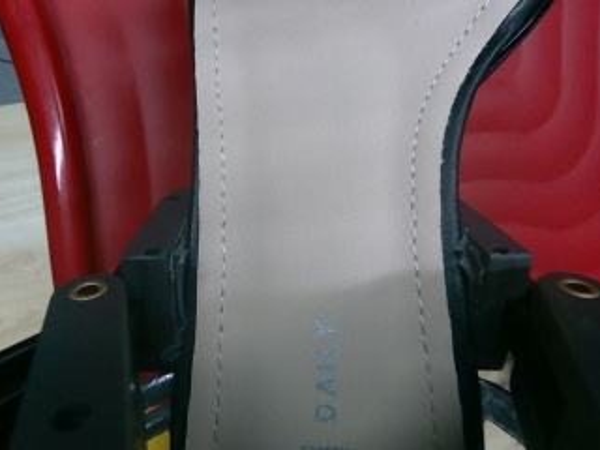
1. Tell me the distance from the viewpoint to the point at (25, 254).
Roughly 42.5 centimeters.
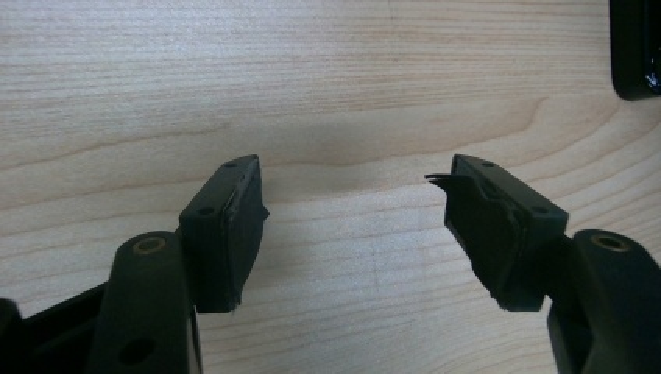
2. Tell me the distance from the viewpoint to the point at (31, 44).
Roughly 9.6 centimeters.
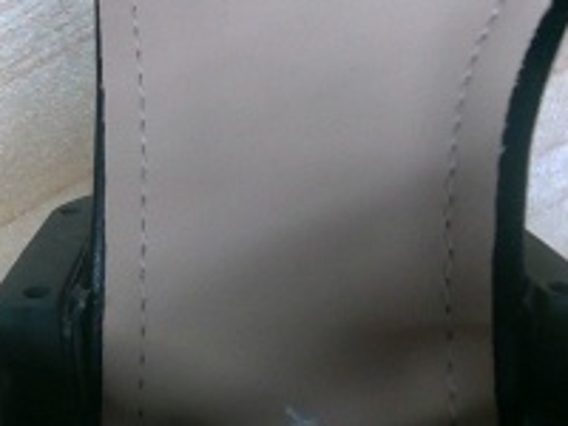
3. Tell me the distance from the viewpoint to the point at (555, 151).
Roughly 10.8 centimeters.
